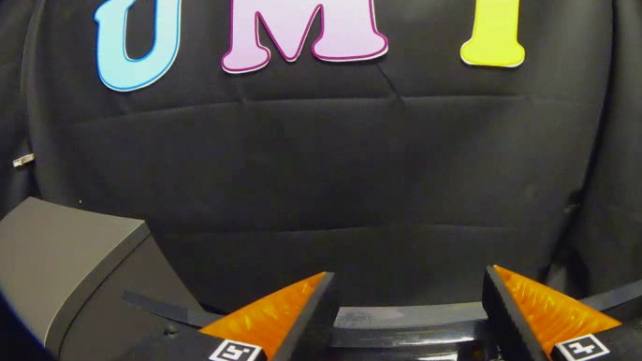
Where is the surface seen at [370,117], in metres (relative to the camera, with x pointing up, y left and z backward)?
(0.153, -0.101, -0.631)

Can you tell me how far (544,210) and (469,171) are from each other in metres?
0.281

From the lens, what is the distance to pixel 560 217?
0.667 meters

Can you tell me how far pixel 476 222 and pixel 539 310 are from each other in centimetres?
68.8

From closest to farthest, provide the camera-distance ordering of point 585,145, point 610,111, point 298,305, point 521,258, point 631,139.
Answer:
point 298,305 → point 631,139 → point 610,111 → point 585,145 → point 521,258

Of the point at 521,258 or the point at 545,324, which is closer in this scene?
the point at 545,324

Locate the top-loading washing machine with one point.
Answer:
(404, 355)

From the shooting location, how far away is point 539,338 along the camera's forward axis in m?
0.071

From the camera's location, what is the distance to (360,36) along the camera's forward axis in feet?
1.831

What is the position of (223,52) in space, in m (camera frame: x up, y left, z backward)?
(0.313, 0.240, -0.613)

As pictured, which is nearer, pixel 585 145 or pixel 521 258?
pixel 585 145

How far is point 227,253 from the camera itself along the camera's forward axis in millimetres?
844

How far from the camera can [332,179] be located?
703 millimetres

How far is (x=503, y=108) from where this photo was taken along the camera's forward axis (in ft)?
1.878

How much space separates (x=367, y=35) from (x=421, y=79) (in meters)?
0.159

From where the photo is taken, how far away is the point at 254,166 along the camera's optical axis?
716mm

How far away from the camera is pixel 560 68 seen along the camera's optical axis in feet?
1.648

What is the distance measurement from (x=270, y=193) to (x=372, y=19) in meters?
0.501
